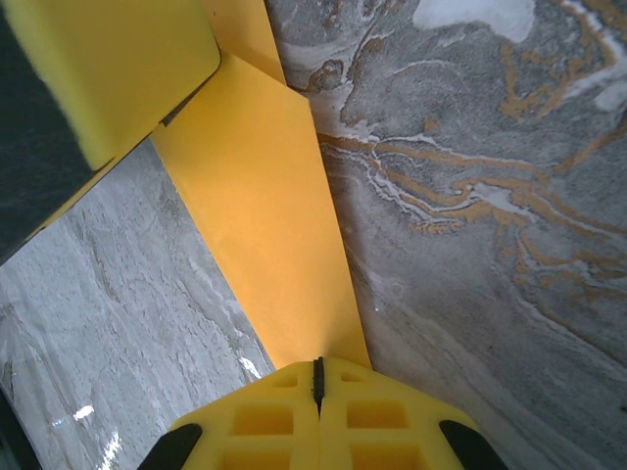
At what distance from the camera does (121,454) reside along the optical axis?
0.579 ft

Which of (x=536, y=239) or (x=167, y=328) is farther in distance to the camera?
(x=167, y=328)

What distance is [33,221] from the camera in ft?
0.23

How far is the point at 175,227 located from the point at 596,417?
12.0 centimetres

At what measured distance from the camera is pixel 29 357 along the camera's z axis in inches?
9.71

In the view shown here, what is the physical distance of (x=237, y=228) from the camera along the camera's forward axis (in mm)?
107

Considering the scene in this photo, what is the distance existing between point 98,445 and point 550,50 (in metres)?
0.24

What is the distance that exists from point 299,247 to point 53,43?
6.1cm

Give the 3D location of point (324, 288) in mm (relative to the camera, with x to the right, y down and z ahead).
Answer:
(2, 13, 92)

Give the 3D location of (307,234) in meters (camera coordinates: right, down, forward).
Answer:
(-0.002, 0.000, 0.092)

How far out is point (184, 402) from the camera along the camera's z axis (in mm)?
139

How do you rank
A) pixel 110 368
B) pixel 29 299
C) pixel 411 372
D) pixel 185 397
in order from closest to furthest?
pixel 411 372
pixel 185 397
pixel 110 368
pixel 29 299

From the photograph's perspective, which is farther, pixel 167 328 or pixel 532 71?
pixel 167 328

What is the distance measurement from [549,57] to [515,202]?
0.078 ft

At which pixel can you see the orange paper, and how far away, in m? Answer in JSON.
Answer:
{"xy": [260, 196], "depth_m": 0.100}

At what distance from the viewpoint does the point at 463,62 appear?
6.9 centimetres

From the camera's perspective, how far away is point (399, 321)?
8.2 centimetres

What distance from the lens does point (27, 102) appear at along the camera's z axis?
6.2 cm
